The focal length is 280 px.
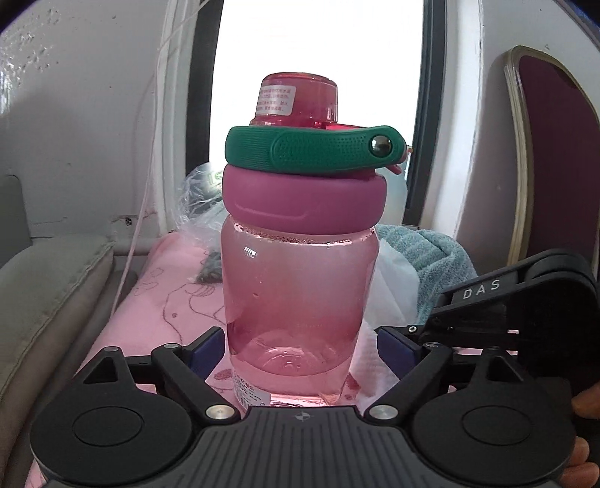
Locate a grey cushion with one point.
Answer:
(49, 293)

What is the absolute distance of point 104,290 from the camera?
290 mm

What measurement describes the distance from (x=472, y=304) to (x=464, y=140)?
0.431 m

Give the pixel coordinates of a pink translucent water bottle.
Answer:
(296,285)

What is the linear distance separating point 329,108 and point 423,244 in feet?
0.663

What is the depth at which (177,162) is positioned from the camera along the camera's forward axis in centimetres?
41.5

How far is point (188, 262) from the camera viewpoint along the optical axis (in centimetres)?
31.3

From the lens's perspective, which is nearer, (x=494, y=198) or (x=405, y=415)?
(x=405, y=415)

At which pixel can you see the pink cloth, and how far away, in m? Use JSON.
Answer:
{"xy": [165, 300], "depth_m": 0.240}

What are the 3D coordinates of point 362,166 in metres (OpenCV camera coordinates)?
(0.018, -0.029, 0.081)

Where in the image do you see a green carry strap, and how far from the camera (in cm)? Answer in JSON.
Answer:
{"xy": [315, 148], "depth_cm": 7.7}

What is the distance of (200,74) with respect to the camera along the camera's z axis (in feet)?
1.205

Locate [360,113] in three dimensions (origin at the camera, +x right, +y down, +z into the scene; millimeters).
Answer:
(114, -297, 490)

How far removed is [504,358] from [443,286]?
0.498 feet

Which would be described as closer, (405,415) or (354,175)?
(405,415)

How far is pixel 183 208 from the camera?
1.041 feet

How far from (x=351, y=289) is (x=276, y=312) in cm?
2.8

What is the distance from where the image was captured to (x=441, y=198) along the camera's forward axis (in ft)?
1.658

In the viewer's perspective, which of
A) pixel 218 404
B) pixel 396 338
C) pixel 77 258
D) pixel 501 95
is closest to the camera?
pixel 218 404

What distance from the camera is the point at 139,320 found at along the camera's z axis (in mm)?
215

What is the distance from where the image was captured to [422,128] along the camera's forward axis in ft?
1.554
